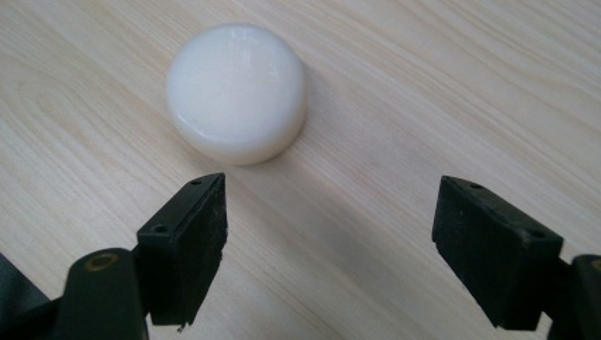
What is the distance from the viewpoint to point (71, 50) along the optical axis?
17.8 cm

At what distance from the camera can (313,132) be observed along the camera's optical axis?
0.168 meters

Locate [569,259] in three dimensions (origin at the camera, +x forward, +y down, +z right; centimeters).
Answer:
(15.5, 4.6, 13.6)

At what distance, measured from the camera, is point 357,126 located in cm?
16.9

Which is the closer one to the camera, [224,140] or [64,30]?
[224,140]

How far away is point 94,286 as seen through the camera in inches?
2.18

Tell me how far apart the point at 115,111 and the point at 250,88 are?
8.9 cm

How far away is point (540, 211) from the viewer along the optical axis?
16.0 cm

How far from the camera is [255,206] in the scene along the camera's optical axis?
0.161 m

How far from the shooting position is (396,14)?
0.181m

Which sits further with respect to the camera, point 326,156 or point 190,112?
point 326,156

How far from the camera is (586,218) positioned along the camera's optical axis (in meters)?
0.159

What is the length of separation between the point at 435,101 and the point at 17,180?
23.1cm

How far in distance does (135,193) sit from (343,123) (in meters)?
0.118

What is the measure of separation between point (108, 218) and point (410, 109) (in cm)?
17.2

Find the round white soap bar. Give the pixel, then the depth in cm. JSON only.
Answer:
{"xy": [237, 91], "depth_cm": 13.5}

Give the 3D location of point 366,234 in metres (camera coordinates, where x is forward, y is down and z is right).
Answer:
(0.158, 0.033, 0.034)

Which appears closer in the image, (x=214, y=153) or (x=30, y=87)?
(x=214, y=153)
